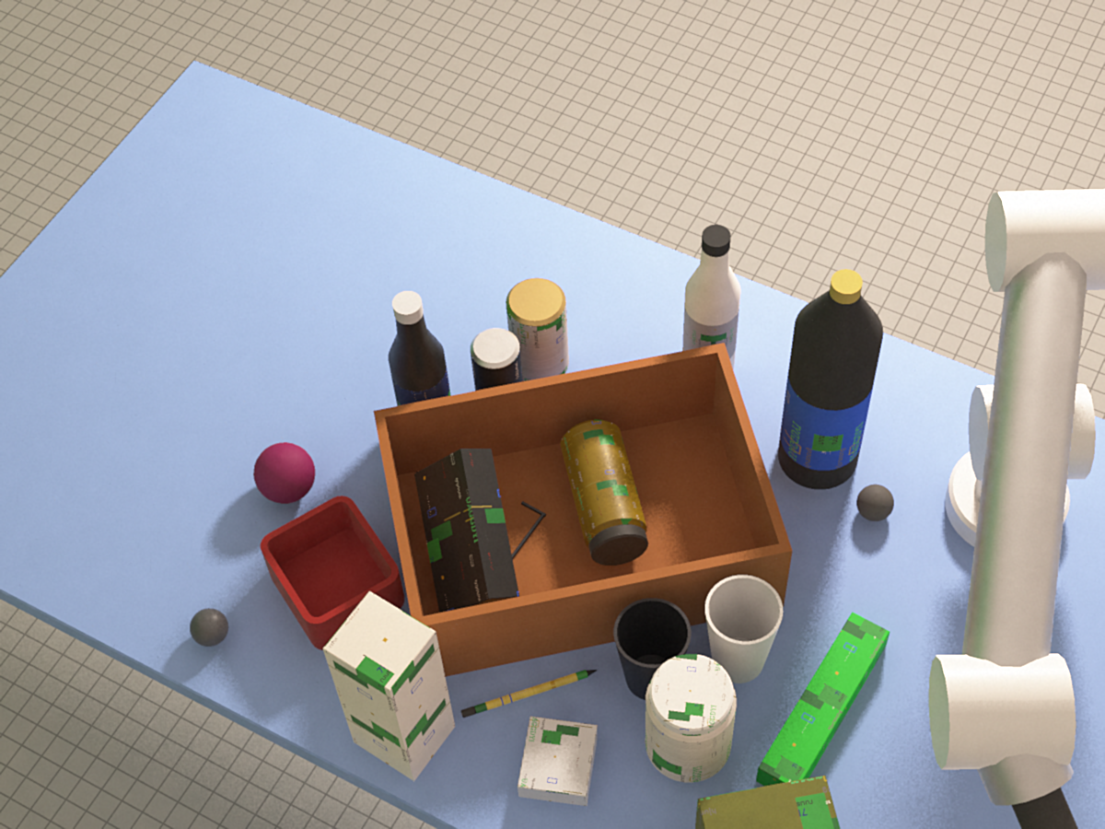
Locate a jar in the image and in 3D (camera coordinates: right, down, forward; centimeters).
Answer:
(604, 492), at (5.4, 8.1, 183.3)

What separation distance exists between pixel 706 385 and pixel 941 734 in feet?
1.780

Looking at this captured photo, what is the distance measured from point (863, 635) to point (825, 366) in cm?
27.9

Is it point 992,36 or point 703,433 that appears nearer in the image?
point 703,433

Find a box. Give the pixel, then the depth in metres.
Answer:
(390,684), 1.563 metres

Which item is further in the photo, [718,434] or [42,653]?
[42,653]

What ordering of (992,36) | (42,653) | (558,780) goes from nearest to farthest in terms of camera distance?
(558,780)
(42,653)
(992,36)

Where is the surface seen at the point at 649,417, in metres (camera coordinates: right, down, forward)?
(0.108, 0.004, 1.943)

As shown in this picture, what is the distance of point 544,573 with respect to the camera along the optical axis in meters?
1.858

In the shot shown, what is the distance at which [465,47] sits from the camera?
3.335 meters

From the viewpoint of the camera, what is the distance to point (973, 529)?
1.835 meters

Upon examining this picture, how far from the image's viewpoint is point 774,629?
66.57 inches

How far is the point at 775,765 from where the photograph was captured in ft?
5.564

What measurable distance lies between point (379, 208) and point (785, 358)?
53.4cm

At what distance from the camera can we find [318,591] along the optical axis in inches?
73.07

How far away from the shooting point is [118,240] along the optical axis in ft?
7.013

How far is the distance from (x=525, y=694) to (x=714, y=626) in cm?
21.6

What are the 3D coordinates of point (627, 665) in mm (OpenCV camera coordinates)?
(73, 245, 1710)

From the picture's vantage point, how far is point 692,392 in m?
1.919
